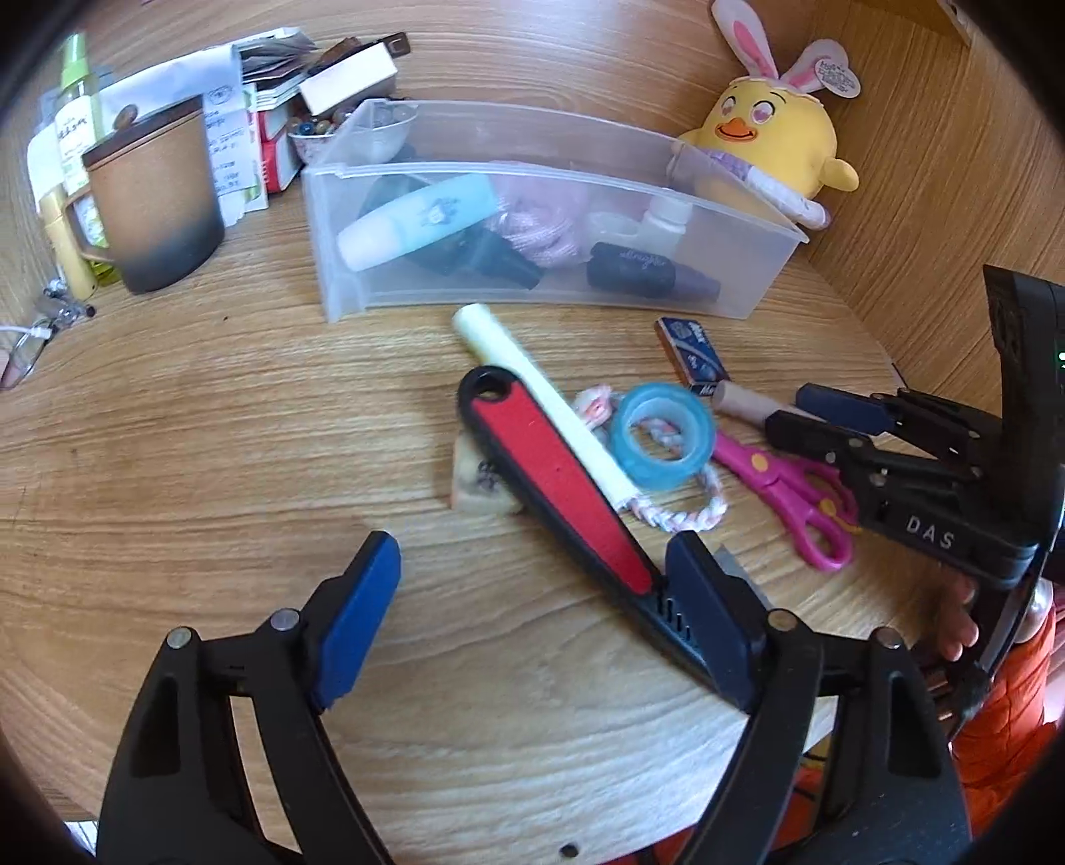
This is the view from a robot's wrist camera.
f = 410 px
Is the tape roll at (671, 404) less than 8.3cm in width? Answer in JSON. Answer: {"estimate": true}
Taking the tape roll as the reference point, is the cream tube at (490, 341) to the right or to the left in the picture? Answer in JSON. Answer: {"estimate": "left"}
